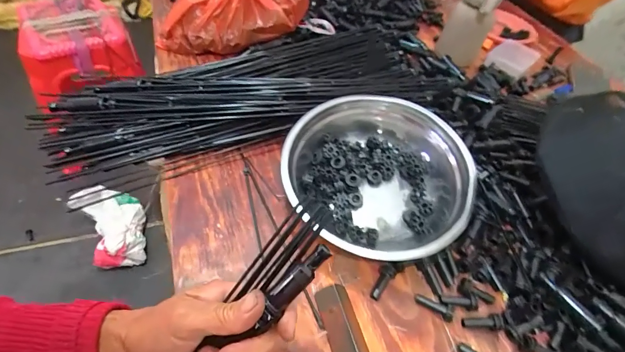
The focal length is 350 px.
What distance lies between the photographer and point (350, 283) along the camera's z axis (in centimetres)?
37.6

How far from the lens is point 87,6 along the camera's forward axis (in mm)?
1205

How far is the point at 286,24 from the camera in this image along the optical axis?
0.620 metres

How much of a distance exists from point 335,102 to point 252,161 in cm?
13.9

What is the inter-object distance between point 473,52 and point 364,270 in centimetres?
52.6

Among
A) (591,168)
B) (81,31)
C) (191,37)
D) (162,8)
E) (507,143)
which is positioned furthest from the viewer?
(81,31)

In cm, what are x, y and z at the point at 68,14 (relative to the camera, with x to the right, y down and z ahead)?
(-81.6, -53.7, 115.4)

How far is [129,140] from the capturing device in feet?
1.433

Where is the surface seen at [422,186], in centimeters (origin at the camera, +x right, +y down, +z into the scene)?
(14.2, 1.4, 44.8)

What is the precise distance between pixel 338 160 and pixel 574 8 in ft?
3.249

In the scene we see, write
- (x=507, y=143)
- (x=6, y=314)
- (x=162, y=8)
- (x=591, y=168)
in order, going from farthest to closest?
(x=162, y=8) > (x=507, y=143) > (x=591, y=168) > (x=6, y=314)

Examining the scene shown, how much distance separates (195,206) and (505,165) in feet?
1.378

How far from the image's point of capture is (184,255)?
1.243ft

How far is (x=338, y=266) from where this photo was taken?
0.393m

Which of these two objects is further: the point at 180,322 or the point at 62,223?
the point at 62,223

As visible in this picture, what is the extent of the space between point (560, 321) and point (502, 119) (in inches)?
12.26

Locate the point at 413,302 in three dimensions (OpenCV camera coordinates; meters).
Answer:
(0.108, 0.136, 0.372)

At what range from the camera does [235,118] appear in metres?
0.468

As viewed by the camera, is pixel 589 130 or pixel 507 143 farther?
pixel 507 143

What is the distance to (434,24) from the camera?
0.811 meters

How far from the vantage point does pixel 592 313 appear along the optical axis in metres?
0.355

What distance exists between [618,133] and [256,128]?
44.1 cm

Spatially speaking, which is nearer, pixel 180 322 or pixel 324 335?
pixel 180 322
